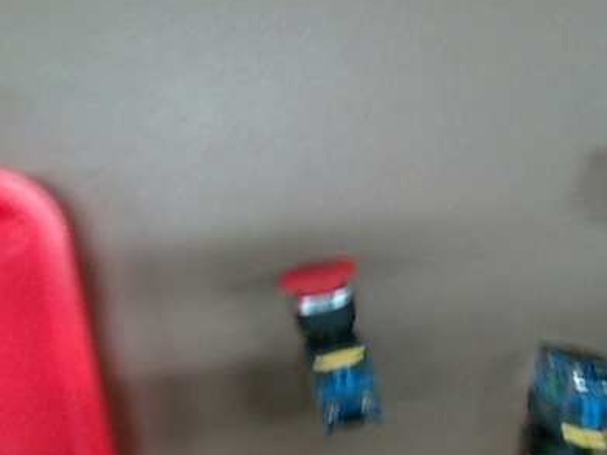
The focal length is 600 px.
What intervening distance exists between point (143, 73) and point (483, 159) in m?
0.175

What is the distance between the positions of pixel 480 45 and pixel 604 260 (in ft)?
0.426

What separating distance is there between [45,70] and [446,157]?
202 millimetres

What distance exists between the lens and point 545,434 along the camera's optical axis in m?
0.315

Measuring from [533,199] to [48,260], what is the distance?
24.2 centimetres

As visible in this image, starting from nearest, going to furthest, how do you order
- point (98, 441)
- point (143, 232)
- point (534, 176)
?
point (98, 441) < point (143, 232) < point (534, 176)

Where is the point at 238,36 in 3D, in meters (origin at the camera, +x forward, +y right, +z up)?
(0.296, -0.032, 0.092)

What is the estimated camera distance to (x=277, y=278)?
30.8 centimetres

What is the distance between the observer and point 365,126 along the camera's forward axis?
30.7 centimetres

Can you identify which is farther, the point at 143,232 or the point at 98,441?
the point at 143,232

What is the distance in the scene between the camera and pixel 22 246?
0.290m

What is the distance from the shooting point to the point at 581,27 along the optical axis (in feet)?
1.039

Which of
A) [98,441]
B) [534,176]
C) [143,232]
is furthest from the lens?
[534,176]

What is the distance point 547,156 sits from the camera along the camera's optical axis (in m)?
0.320

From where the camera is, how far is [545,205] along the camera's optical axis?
322 millimetres

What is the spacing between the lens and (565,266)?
0.327 metres

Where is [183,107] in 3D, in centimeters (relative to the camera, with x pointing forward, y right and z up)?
(29.5, -5.9, 5.8)

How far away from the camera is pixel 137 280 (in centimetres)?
29.9

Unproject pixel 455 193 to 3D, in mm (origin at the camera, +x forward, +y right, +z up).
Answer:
(316, 77, 17)

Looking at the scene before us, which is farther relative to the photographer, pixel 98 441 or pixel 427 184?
pixel 427 184

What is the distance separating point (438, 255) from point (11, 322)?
0.222m

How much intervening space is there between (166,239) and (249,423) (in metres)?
0.106
